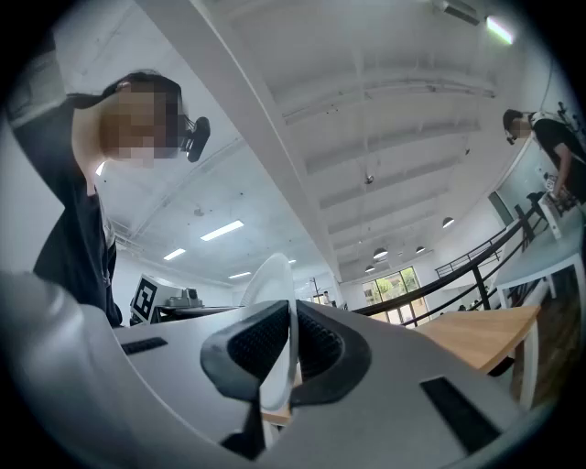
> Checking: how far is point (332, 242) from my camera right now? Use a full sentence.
Point (332, 242) lies at roughly 612.7cm from the camera.
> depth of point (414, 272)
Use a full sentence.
Point (414, 272) is at a depth of 659.1cm.
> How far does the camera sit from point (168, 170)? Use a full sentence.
The camera sees point (168, 170) at a depth of 207.5cm.
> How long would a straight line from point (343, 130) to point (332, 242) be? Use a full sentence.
The real-world distance between point (343, 130) and point (332, 242) is approximately 465.5cm.
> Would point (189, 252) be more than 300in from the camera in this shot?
no
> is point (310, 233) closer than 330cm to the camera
yes
